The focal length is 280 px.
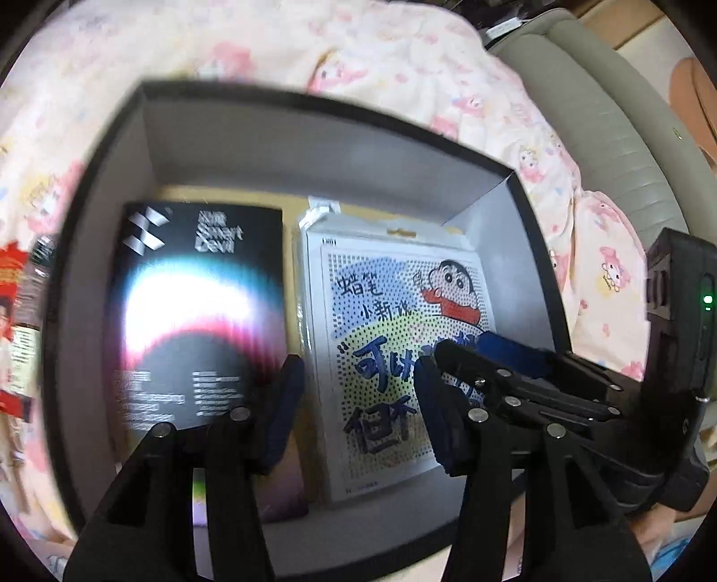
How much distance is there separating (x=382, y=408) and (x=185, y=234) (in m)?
0.156

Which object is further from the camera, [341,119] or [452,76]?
[452,76]

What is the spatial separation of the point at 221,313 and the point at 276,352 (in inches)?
1.42

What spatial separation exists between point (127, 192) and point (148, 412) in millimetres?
130

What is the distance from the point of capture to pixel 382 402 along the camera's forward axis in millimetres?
160

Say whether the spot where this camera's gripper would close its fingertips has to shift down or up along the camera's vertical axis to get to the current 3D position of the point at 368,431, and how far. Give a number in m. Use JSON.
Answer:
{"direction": "down", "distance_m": 0.049}

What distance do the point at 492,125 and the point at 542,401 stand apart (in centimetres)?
47.7

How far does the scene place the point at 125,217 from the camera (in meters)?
0.117

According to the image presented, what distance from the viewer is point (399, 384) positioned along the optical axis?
6.57 inches

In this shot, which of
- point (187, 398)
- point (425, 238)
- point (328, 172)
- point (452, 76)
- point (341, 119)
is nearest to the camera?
point (187, 398)

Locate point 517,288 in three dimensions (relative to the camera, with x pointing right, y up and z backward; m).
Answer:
(0.128, 0.004, -0.191)

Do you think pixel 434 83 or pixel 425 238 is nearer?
pixel 425 238

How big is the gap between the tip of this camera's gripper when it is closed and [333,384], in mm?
30

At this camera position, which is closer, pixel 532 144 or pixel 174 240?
pixel 174 240

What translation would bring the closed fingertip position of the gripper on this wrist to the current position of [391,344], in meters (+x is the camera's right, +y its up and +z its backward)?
(0.023, 0.003, -0.041)

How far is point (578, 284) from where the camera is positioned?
1.016 feet

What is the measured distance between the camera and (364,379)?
15.9 centimetres

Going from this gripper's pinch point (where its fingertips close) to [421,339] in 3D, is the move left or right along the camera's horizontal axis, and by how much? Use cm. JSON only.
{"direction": "right", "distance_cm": 4.4}

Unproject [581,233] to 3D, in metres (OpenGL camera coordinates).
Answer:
(0.373, 0.099, -0.334)

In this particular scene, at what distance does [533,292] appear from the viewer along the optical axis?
0.178 m

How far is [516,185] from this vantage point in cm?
18.9

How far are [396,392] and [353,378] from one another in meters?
0.031

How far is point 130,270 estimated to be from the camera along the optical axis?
114 millimetres

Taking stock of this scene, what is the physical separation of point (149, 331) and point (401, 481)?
177 millimetres

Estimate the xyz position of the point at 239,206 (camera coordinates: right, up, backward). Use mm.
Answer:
(-71, 53, -152)

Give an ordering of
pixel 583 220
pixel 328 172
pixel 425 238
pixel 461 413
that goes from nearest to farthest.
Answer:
pixel 461 413 < pixel 328 172 < pixel 425 238 < pixel 583 220

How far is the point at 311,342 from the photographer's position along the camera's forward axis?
0.153m
